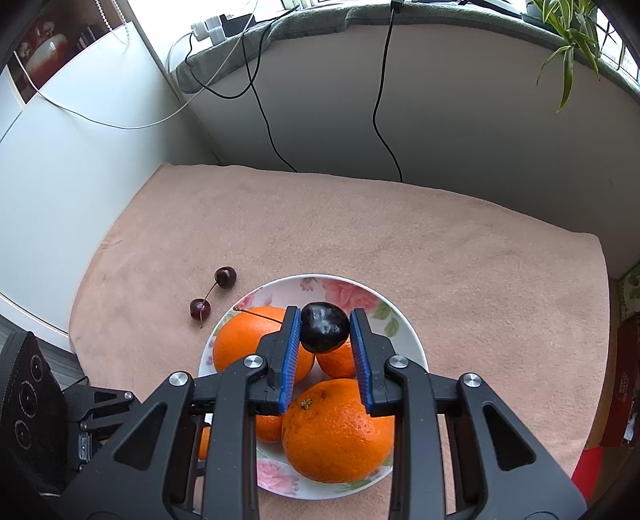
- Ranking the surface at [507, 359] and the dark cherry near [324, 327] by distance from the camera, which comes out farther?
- The surface at [507, 359] is farther.
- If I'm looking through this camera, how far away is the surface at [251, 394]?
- Its depth is about 0.07 m.
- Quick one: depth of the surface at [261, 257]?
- The surface at [261, 257] sits about 0.26 m away.
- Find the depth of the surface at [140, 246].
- It's roughly 0.34 m from the lens.
